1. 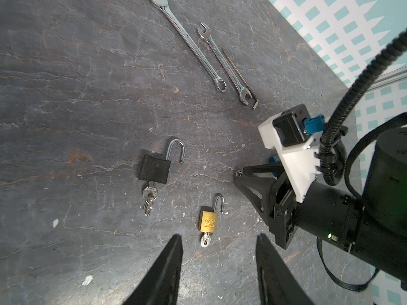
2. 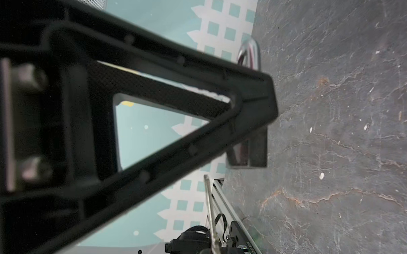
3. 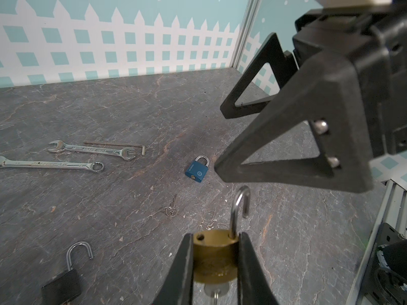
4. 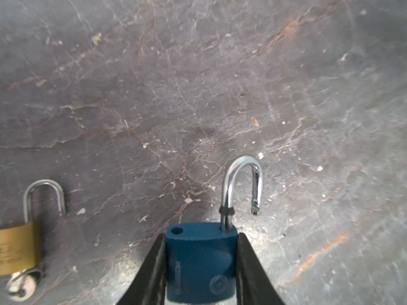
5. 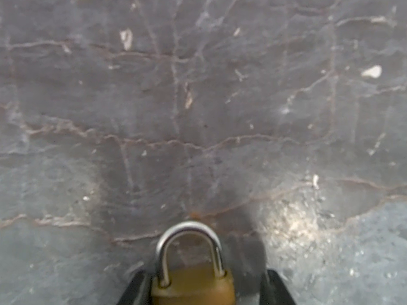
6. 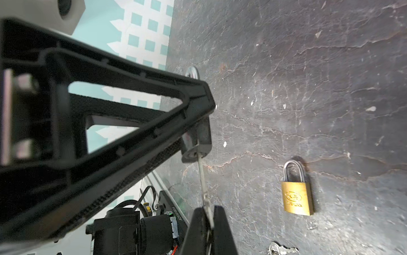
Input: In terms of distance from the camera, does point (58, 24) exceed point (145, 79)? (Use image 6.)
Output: Yes
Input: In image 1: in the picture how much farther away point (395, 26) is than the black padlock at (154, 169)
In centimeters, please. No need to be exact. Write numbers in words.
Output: Twenty-two centimetres
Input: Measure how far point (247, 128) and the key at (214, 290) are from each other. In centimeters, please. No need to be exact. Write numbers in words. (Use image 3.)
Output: Eight centimetres
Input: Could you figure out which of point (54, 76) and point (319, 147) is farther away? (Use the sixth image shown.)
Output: Point (319, 147)
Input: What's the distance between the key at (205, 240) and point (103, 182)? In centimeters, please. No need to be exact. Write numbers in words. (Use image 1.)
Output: Fourteen centimetres
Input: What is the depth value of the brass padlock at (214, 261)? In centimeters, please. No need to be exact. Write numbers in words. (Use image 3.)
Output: Nine centimetres
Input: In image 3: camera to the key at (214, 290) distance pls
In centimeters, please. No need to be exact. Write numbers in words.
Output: Nine centimetres
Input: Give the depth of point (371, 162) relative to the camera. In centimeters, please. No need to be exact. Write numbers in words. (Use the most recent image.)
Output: Thirteen centimetres
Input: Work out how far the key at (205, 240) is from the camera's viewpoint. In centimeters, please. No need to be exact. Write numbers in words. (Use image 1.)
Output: Twenty-four centimetres
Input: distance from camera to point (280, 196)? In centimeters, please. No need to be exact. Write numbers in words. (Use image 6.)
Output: Nineteen centimetres
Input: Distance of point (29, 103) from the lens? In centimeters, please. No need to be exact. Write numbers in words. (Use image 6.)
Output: Six centimetres
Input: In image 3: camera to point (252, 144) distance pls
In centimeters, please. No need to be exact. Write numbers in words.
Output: Nine centimetres
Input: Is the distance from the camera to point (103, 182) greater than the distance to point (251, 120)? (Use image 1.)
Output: No
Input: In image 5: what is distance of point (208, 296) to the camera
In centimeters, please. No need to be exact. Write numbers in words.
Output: Nine centimetres
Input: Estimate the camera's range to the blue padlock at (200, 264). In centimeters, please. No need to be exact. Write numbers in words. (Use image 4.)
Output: Nine centimetres
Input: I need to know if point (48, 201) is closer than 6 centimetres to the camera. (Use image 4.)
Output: No
